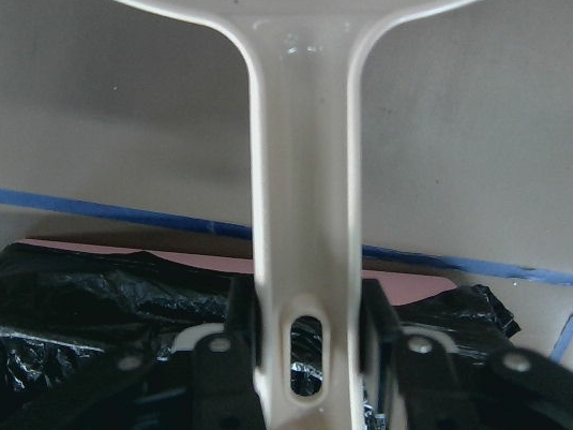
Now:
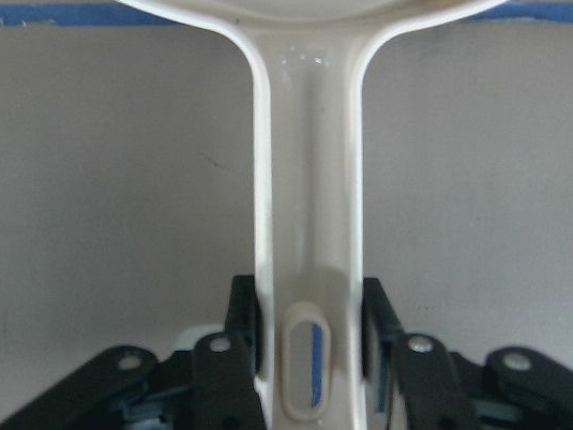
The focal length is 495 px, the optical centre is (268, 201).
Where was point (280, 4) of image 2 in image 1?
out of view
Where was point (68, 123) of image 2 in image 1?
out of view
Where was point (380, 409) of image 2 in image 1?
on the gripper
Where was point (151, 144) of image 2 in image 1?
out of view
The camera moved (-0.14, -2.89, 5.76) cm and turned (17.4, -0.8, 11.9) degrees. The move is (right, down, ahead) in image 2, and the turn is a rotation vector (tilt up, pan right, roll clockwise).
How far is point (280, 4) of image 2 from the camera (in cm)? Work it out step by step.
In image 1: out of view, so can't triangulate
Estimated depth ≈ 17.0 cm
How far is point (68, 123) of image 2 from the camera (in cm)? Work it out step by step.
In image 1: out of view, so can't triangulate
Estimated depth ≈ 22.7 cm
